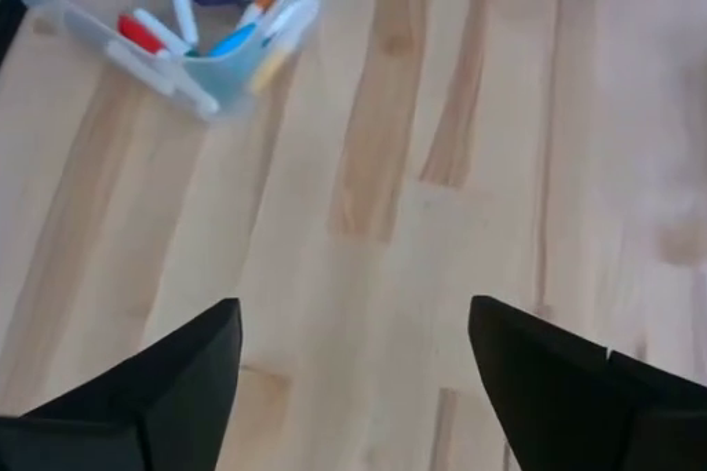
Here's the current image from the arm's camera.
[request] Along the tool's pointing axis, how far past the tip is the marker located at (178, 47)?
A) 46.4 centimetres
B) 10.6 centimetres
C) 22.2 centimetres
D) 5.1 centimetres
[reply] C)
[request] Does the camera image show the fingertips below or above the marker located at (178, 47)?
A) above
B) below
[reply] B)
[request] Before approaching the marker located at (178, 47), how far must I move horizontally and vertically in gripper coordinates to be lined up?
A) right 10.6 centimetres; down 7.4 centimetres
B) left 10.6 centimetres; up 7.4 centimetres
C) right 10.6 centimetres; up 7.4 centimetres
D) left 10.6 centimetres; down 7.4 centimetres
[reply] B)
